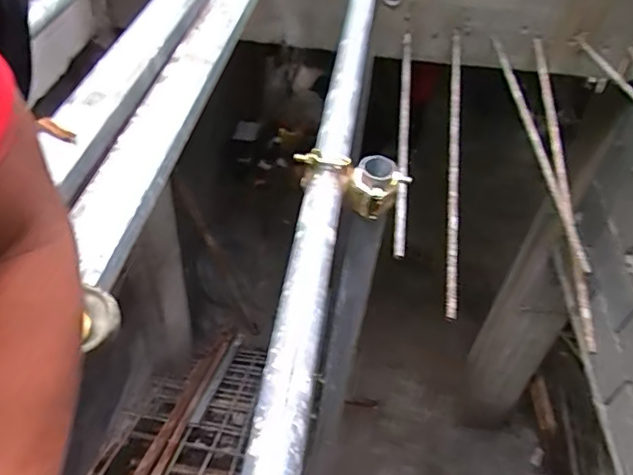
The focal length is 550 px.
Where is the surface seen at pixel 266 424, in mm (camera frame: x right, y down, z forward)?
(-45, 169, 501)

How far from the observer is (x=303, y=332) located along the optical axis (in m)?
0.56

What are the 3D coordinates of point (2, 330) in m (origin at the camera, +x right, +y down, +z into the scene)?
(-0.154, 0.045, 0.270)

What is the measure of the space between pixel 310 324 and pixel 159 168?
34.5 centimetres

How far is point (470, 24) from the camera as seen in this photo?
2.40 m

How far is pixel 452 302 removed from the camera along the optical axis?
1.30 meters

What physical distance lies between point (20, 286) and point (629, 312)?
101.17 inches

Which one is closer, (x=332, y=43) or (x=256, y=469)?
(x=256, y=469)

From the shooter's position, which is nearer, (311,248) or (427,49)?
(311,248)

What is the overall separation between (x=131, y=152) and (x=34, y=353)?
1.855 ft

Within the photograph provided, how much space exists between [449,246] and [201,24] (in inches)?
30.70

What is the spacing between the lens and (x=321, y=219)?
0.70 meters

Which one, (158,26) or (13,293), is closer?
(13,293)

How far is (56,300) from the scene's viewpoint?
28.8 cm

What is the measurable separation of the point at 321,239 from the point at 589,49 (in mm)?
2147

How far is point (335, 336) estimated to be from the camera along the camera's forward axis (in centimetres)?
102.7

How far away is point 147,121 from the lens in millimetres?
875

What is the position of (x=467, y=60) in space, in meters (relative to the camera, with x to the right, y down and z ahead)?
(0.727, -0.851, 2.669)

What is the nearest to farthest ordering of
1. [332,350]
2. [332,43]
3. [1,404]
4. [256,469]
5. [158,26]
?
[1,404]
[256,469]
[332,350]
[158,26]
[332,43]

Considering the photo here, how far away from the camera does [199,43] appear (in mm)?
1094

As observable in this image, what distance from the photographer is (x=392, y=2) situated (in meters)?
1.39

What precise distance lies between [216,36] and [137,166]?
1.465ft

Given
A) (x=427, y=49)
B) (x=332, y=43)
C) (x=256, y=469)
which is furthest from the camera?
(x=427, y=49)
